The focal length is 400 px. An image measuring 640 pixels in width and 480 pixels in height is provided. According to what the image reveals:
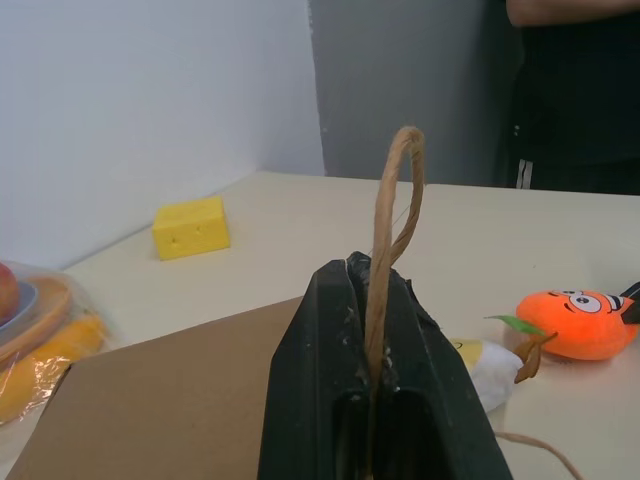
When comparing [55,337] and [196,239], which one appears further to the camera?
[196,239]

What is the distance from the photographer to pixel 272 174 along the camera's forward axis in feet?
2.909

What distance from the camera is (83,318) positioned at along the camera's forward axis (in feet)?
1.277

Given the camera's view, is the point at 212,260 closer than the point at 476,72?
Yes

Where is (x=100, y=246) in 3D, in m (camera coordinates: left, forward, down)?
(0.346, 0.618, 0.007)

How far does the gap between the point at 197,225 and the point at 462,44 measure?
2.463 ft

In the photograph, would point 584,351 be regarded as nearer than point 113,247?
Yes

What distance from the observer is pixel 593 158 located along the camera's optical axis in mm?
868

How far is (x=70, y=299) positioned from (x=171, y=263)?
0.163 m

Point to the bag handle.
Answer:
[392, 241]

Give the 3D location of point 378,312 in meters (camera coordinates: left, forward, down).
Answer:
(-0.010, 0.065, 0.012)

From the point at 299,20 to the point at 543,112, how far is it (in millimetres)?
621

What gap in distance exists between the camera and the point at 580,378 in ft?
0.955

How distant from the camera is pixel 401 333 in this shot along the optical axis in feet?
0.207

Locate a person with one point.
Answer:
(575, 89)

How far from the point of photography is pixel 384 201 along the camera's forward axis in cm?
7.0

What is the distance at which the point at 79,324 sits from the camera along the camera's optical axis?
1.245 ft

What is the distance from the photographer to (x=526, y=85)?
88.6 centimetres

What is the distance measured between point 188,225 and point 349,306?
1.732ft
